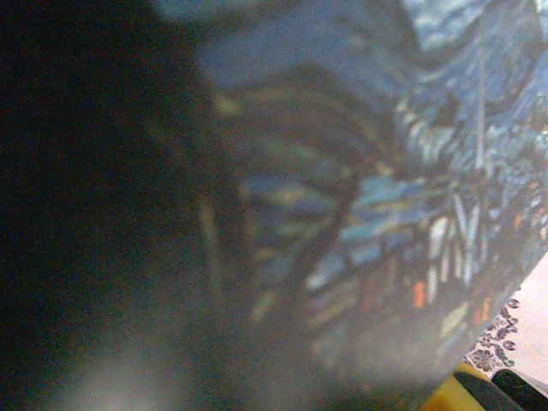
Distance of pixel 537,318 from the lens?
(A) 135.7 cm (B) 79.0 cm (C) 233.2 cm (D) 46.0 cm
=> (D) 46.0 cm
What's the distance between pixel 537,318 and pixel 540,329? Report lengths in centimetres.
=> 1.5 cm
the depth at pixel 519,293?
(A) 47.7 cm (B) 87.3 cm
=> (A) 47.7 cm
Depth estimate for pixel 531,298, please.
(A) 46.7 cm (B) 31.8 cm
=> (A) 46.7 cm
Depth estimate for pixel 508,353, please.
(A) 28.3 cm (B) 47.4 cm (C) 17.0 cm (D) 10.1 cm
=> (B) 47.4 cm
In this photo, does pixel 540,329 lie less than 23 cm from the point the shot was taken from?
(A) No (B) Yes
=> (A) No
